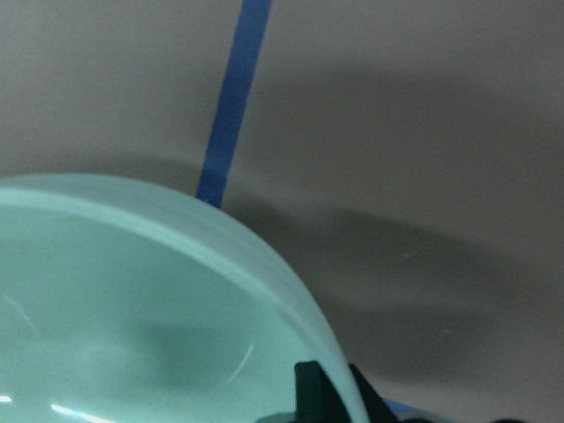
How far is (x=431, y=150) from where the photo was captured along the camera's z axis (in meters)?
0.158

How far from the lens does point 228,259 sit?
0.163m

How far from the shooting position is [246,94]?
164mm

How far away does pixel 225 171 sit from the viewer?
0.170m

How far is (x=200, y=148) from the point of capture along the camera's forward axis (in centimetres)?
17.0

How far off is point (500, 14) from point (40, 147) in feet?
0.535

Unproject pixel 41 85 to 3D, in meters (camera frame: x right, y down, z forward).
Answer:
(-0.086, -0.045, 0.175)

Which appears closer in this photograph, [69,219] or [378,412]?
[378,412]

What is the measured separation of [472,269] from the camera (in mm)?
161

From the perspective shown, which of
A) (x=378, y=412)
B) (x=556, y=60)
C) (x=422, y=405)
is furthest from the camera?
(x=422, y=405)

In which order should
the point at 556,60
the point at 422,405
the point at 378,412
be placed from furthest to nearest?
the point at 422,405, the point at 556,60, the point at 378,412

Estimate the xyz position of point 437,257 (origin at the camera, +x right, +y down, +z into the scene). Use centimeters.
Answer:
(5.3, 1.6, 16.3)

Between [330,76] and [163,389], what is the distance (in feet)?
0.418

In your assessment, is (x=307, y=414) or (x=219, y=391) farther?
(x=219, y=391)

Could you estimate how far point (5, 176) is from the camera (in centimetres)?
18.3

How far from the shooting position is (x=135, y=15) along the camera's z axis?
6.52 inches

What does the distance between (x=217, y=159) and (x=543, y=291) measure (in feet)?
0.391

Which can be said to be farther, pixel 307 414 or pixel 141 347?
pixel 141 347

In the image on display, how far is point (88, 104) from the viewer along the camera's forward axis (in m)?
0.173

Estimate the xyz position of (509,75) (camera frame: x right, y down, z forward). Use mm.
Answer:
(71, -43, 151)

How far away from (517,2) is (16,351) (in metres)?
0.207

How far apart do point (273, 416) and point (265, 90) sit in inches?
4.00

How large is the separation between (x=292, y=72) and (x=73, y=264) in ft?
0.332
